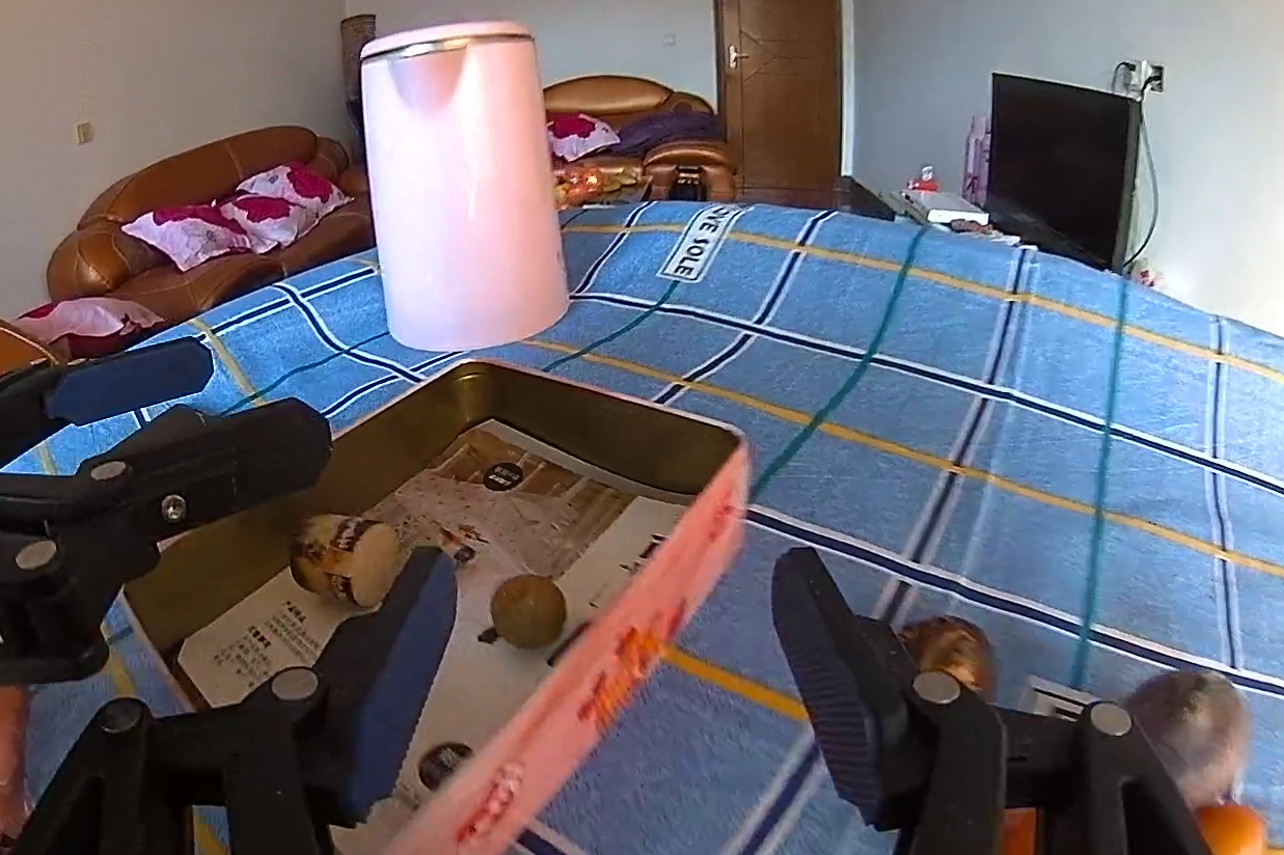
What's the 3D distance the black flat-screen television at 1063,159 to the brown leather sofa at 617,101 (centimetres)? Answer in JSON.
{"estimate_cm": 272.0}
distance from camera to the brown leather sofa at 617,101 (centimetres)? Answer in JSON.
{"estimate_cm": 351.0}
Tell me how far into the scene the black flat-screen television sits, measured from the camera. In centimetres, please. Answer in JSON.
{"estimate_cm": 132.2}
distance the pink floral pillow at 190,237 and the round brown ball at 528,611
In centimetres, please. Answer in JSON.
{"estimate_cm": 233.4}
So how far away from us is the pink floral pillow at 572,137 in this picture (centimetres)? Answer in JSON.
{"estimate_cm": 327.8}
